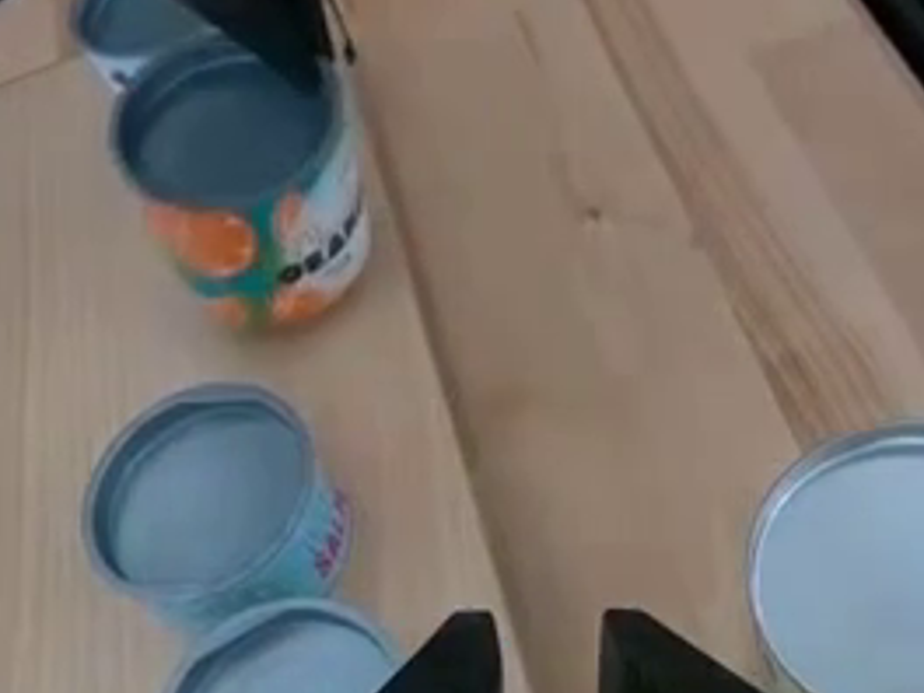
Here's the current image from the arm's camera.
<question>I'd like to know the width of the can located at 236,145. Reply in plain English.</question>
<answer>It measures about 6.1 centimetres.</answer>
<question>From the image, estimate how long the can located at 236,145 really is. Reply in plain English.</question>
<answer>That's around 8.6 centimetres.</answer>
